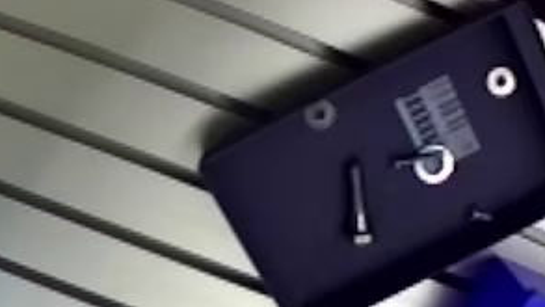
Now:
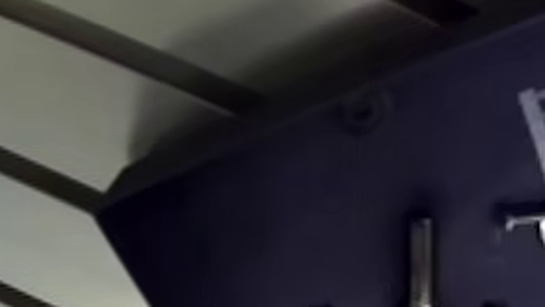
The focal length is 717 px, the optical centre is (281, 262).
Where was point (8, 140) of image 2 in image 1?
[135, 142]
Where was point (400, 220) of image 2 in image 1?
[343, 167]
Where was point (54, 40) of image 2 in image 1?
[163, 88]
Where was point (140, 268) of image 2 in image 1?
[216, 197]
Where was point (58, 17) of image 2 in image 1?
[163, 77]
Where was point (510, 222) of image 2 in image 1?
[397, 164]
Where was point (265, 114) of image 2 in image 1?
[275, 116]
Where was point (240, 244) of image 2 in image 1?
[262, 189]
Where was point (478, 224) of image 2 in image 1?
[382, 167]
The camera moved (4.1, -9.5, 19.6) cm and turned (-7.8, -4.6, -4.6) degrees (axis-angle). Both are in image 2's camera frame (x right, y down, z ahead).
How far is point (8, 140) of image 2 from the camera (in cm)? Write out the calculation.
In image 1: (135, 142)
Lens distortion: too large to triangulate
Depth by eye ≈ 21.3 cm
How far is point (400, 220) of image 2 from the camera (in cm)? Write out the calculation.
In image 1: (343, 167)
Lens distortion: small
Without the rotation = (343, 167) rotated by (7.8, 4.6, 4.6) degrees = (416, 72)
Shift in y = 72 − 220 = -148 px
Pixels from centre = 72 − 262 = -190 px
Depth = (focal length × move down − pixels from centre × move ahead) / shift = (717 × (-9.5) − (-190) × 19.6) / (-148) = (-6811.5 − (-3724)) / (-148) = -3087.5 / (-148) = 20.9 cm
